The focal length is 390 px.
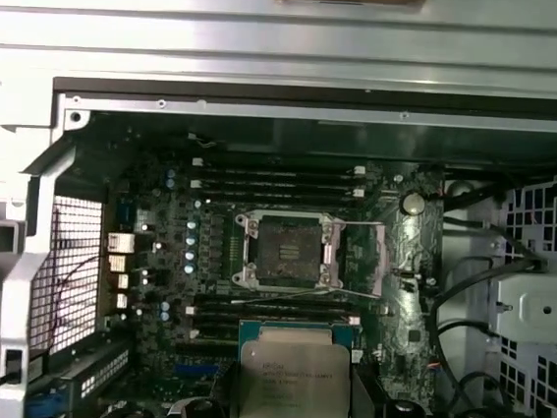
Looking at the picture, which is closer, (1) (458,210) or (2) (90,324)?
(2) (90,324)

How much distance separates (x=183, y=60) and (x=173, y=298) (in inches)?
9.33

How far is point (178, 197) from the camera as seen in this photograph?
36.9cm

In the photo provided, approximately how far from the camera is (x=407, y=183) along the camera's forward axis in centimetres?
37.0

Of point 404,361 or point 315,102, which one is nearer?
point 315,102

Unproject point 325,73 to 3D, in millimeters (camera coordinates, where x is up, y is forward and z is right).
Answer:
(135, 395, 47)

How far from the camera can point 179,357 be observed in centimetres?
36.0

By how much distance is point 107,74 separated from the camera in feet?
1.30

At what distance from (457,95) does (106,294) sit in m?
0.32

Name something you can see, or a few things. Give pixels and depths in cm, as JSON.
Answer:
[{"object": "cpu", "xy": [293, 397], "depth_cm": 14.8}]

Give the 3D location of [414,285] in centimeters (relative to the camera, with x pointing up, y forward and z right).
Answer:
(-7.1, 36.0, 12.6)

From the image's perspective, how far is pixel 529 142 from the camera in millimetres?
259

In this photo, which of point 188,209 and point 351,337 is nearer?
point 351,337

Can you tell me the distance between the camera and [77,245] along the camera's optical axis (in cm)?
28.9

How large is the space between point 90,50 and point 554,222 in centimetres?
45.5

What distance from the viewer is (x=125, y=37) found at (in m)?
0.40

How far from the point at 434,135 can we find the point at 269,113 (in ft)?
0.36

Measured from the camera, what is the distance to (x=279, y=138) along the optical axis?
0.31 metres
